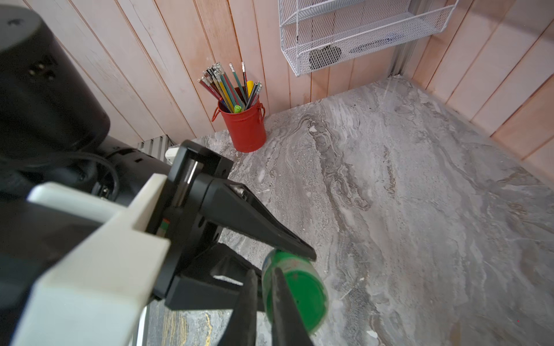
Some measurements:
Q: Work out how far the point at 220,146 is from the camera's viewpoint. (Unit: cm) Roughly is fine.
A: 53 cm.
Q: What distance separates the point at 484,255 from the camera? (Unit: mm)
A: 288 mm.
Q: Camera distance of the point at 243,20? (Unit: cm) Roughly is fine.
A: 45 cm.
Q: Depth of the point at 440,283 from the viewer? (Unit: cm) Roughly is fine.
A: 28 cm.
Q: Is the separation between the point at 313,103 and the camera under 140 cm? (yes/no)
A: Yes.
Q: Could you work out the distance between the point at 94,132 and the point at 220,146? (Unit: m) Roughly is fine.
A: 0.42 m.
